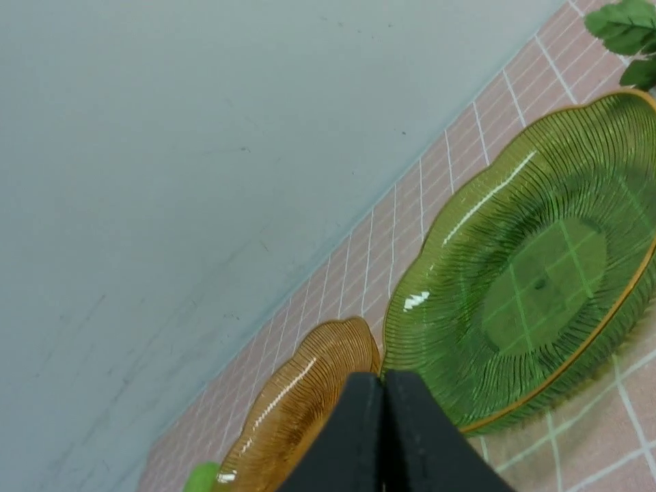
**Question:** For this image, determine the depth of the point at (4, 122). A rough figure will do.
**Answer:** Approx. 33 inches.

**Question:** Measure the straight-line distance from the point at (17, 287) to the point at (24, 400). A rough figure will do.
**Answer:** Approx. 10 inches.

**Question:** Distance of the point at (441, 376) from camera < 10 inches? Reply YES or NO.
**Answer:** NO.

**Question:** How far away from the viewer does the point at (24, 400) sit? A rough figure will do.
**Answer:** Approx. 44 inches.

